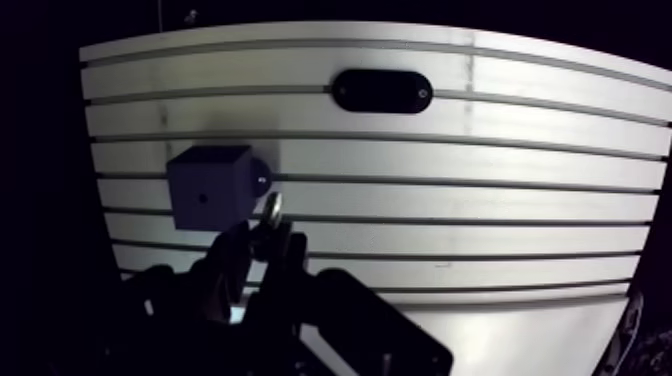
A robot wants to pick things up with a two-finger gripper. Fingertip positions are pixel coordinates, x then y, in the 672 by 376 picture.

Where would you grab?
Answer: [[382, 60], [382, 120]]

